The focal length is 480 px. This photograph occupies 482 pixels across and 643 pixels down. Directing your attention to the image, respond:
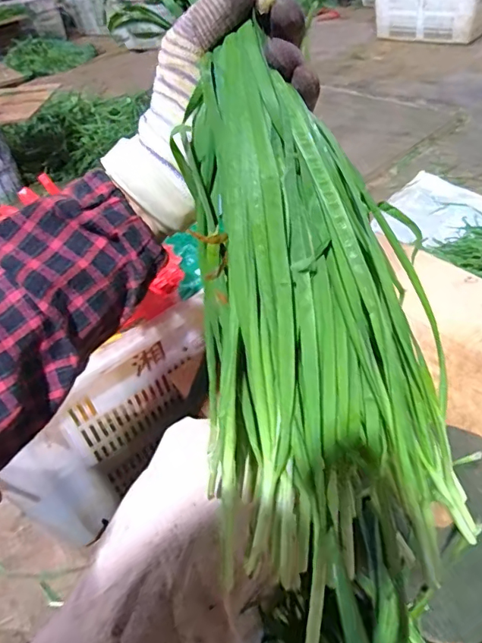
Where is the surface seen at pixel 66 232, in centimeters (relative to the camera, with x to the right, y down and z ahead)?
(-10.2, -5.3, 29.1)

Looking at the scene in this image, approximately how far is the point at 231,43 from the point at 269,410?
8.46 inches

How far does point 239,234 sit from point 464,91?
6.268 ft

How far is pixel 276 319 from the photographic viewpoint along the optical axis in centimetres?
26.7

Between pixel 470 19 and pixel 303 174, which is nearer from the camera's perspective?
pixel 303 174

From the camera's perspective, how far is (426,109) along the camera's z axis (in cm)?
169.8

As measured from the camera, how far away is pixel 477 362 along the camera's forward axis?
0.615 meters

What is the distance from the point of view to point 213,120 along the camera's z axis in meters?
0.279

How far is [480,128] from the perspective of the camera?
152.6 cm

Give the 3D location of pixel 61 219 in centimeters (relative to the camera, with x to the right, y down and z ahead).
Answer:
(-10.3, -6.1, 28.5)

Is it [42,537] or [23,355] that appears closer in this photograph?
[23,355]

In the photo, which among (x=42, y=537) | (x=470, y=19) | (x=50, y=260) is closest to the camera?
(x=50, y=260)

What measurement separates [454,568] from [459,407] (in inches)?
7.20

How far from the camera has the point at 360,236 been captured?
277mm

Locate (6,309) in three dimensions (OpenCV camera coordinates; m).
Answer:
(-0.128, -0.008, 0.281)

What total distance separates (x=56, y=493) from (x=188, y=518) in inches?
14.14

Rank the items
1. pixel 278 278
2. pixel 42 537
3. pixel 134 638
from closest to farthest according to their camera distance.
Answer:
pixel 278 278 → pixel 134 638 → pixel 42 537

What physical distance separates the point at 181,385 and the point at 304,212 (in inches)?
19.73

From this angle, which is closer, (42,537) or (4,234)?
(4,234)

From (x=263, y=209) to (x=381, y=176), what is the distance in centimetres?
130.3

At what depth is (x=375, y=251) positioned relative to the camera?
0.937ft

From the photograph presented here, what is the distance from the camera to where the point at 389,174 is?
143.8cm

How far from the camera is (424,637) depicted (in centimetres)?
43.2
